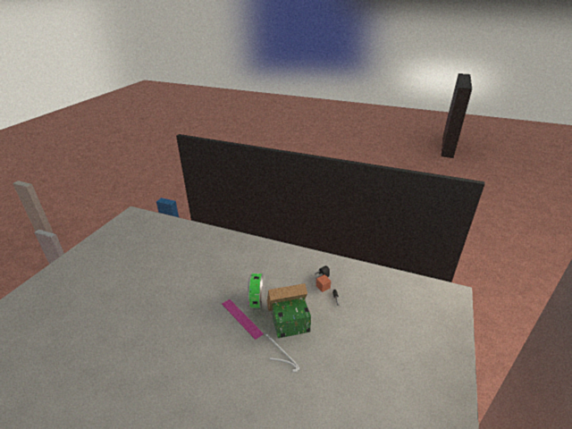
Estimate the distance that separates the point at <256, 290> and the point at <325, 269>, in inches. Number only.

8.5

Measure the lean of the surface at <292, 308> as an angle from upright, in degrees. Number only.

90

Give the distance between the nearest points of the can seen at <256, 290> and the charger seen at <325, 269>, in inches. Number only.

5.5

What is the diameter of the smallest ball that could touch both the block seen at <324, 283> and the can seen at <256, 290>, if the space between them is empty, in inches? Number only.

5.4

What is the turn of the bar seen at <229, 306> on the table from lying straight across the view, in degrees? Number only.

49

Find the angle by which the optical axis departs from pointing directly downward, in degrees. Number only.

56

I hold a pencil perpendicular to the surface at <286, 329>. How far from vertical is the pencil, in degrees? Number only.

90

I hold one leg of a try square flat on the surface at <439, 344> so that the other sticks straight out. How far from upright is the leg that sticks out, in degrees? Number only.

0

